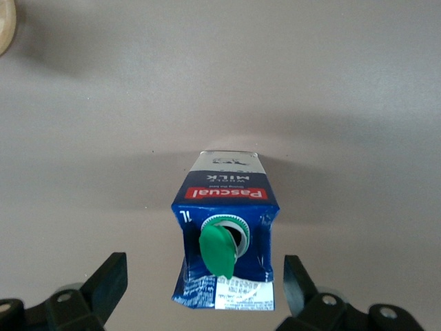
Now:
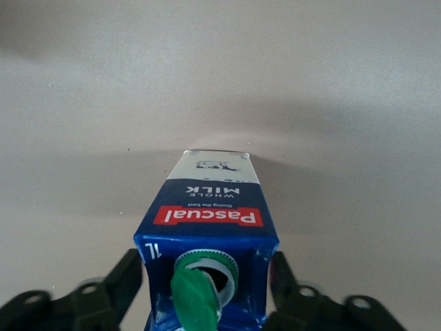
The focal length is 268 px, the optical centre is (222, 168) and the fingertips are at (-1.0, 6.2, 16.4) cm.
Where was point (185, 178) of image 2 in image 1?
[205, 170]
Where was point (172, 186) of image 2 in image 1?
[195, 175]
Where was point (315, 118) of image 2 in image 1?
[314, 122]
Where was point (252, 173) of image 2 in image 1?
[259, 166]
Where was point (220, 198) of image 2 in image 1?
[234, 182]
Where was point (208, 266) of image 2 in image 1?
[227, 225]
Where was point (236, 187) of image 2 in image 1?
[246, 175]
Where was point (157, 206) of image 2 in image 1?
[185, 187]
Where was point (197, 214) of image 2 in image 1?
[217, 192]
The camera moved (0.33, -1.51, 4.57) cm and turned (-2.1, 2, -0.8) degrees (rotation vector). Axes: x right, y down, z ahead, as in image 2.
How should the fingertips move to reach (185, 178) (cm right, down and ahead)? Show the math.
In image 1: (205, 170)
Lens distortion: small
Without the rotation = (205, 170) rotated by (2.1, -2, 0.8) degrees = (196, 160)
Parallax in y = 160 - 178 = -18 px
Pixels from centre = 160 - 168 = -8 px
Depth = (focal length * move down - pixels from centre * move ahead) / parallax = (268 * (-1.51) - (-8) * 4.57) / (-18) = (-404.68 - (-36.56)) / (-18) = -368.12 / (-18) = 20.5 cm
Right of the camera = (x - centre x) * depth / focal length = (185 - 222) * 20.5 / 268 = -2.8 cm
Down from the camera = (y - centre y) * depth / focal length = (178 - 168) * 20.5 / 268 = 0.8 cm
Offset = (right, down, depth) - fingertips = (-2.8, 0.8, 20.5) - (-1.0, 6.2, 16.4) = (-1.8, -5.4, 4.1) cm
Would closing now pinch that exact spot? no
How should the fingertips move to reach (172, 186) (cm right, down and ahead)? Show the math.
In image 1: (195, 175)
Lens distortion: small
Without the rotation = (195, 175) rotated by (2.1, -2, 0.8) degrees = (185, 165)
Parallax in y = 165 - 186 = -21 px
Pixels from centre = 165 - 168 = -3 px
Depth = (focal length * move down - pixels from centre * move ahead) / parallax = (268 * (-1.51) - (-3) * 4.57) / (-21) = (-404.68 - (-13.71)) / (-21) = -390.97 / (-21) = 18.6 cm
Right of the camera = (x - centre x) * depth / focal length = (172 - 222) * 18.6 / 268 = -3.5 cm
Down from the camera = (y - centre y) * depth / focal length = (186 - 168) * 18.6 / 268 = 1.2 cm
Offset = (right, down, depth) - fingertips = (-3.5, 1.2, 18.6) - (-1.0, 6.2, 16.4) = (-2.5, -5.0, 2.2) cm
Would closing now pinch that exact spot? no
